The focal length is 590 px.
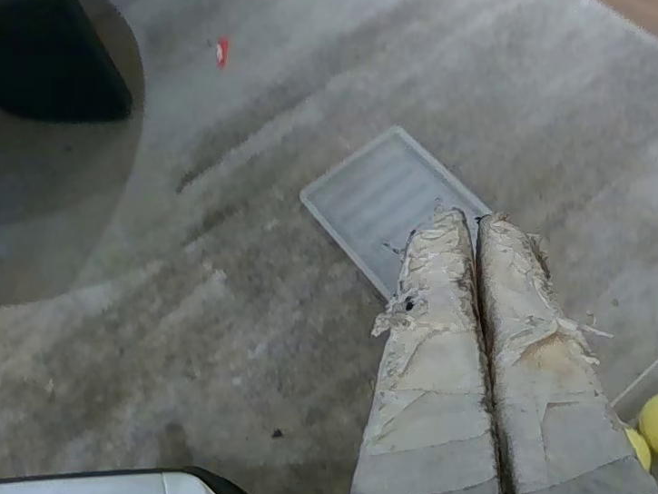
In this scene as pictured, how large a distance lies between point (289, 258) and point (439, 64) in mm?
395

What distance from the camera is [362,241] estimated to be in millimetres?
802

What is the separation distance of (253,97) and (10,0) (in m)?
0.334

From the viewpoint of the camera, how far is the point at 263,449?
70.6cm

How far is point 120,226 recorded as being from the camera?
92.3cm

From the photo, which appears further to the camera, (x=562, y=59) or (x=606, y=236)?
(x=562, y=59)

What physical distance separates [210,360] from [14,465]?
0.268 m

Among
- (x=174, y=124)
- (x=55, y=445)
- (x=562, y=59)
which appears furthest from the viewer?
(x=174, y=124)

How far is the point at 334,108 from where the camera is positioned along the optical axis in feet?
3.055

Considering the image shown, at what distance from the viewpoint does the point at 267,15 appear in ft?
3.522

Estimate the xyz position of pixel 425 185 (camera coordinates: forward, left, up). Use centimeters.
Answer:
(81.7, -13.6, 8.6)

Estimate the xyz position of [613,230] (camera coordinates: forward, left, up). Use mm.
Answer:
(716, -370, 23)

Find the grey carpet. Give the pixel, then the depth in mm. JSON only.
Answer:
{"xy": [110, 374], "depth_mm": 810}

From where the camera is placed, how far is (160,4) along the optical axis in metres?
1.155

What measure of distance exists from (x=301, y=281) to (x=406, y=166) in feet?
0.732

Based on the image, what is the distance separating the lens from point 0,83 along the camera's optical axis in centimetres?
102.3

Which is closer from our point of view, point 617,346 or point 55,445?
point 617,346

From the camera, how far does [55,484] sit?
48.4 cm
